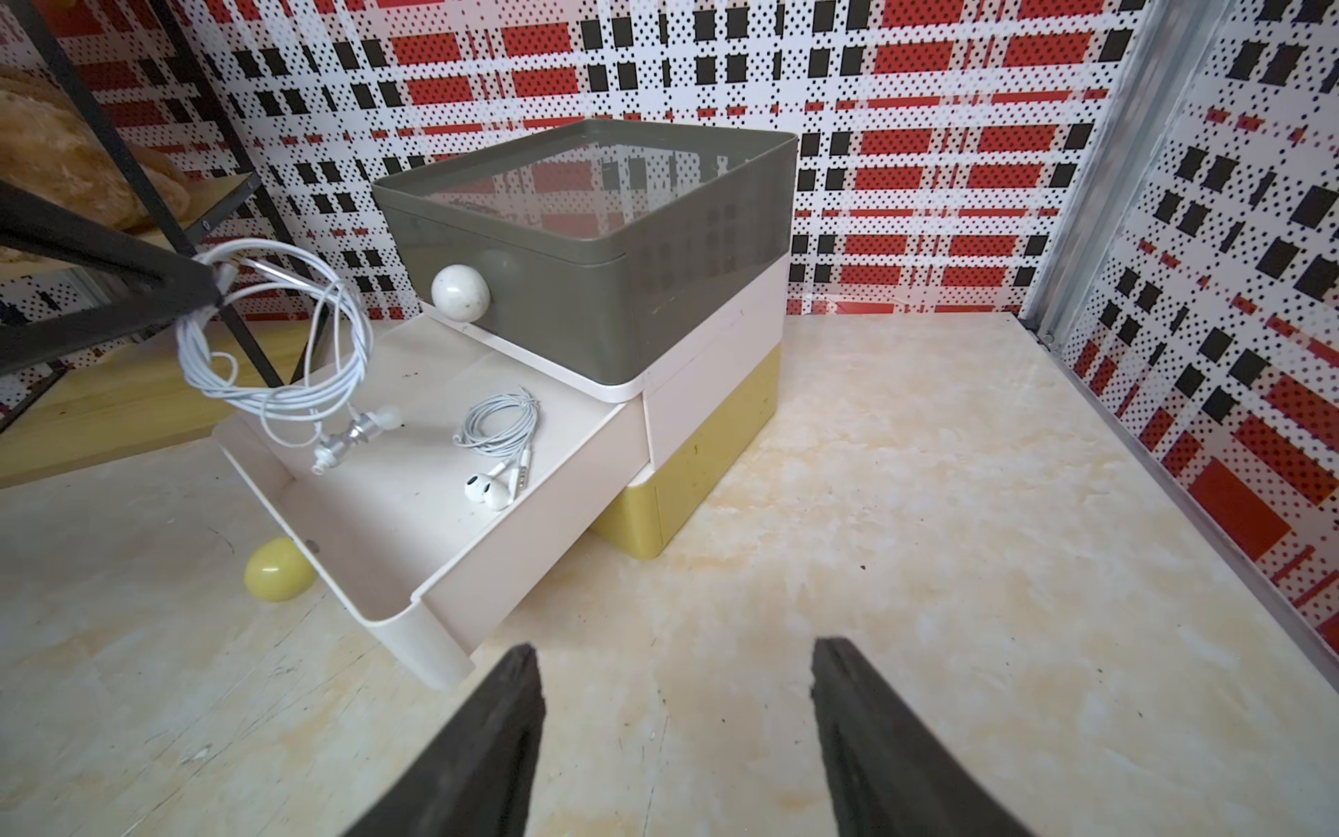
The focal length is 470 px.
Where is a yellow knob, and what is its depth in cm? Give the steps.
Position in the image: (276, 577)
Edge pixels: (258, 549), (294, 597)
Apparent span = sqrt((294 - 258)**2 + (597 - 549)**2) = 60 px
Real span ~ 2.8 cm
Distance from the camera = focal length * real span / apparent span = 470 * 2.8 / 60 = 21.9 cm
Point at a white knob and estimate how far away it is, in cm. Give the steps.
Position in the image: (462, 298)
Edge pixels: (440, 311), (480, 275)
Apparent span = sqrt((480 - 440)**2 + (311 - 275)**2) = 54 px
Real span ~ 2.8 cm
Distance from the camera = focal length * real span / apparent span = 470 * 2.8 / 54 = 24.4 cm
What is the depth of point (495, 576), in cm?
21.5
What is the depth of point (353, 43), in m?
0.48
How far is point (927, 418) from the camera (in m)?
0.44
